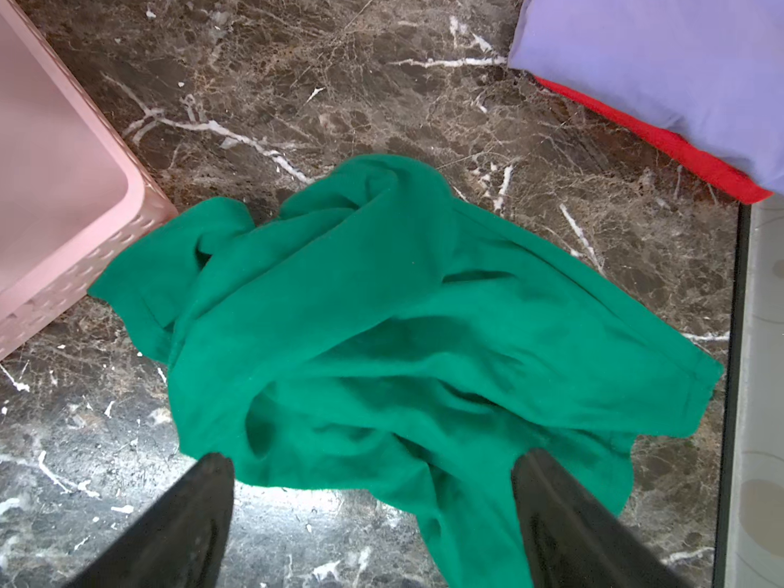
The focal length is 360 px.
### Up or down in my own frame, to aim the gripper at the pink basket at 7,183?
up

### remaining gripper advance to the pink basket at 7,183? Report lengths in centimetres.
18.7 cm

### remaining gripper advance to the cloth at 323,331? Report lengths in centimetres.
11.0 cm

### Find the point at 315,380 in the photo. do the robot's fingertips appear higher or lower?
lower

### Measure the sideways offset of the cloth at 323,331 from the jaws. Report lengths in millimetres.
31 mm left

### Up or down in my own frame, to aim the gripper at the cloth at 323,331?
down

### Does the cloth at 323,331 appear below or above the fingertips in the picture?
above

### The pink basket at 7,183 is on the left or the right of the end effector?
left

